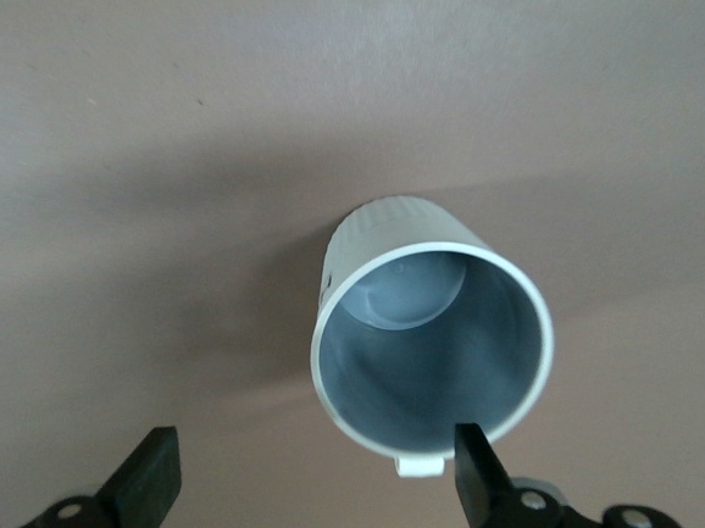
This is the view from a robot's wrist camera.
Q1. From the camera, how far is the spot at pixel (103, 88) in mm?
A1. Roughly 214 mm from the viewpoint.

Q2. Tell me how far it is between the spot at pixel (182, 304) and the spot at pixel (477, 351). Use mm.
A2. They're about 152 mm apart.

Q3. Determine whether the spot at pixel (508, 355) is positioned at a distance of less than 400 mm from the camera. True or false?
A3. true

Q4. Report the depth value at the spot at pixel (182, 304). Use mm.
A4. Roughly 250 mm from the viewpoint.

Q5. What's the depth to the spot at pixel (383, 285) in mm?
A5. Approximately 247 mm.

